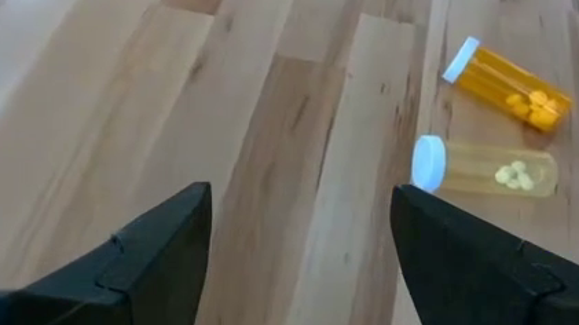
<question>In a top-to-bottom list of what's in the photo, would the white cap near (429, 150) be placed ahead of the small bottle near (482, 73)?</question>
<answer>no</answer>
<question>The small bottle near (482, 73) lands on which side, right or left, if the image is flipped side-to-side?</question>
<answer>left</answer>
<question>Which side of the image centre has room free of the white cap near (429, 150), right or left?</question>
<answer>left</answer>
